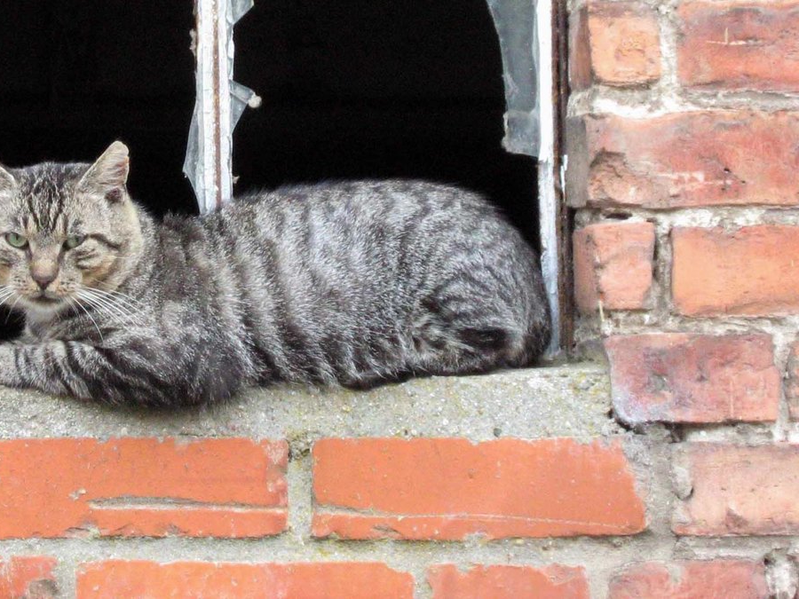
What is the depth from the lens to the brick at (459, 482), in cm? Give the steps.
Opposite edges: (312, 491), (637, 491)
Physical size across the view ≈ 23.4 cm
Size in the image = 637 - 312 = 325 px
Focal length ≈ 3400 px
Depth = focal length * physical size / size in the image = 3400 * 23.4 / 325 = 244.8 cm
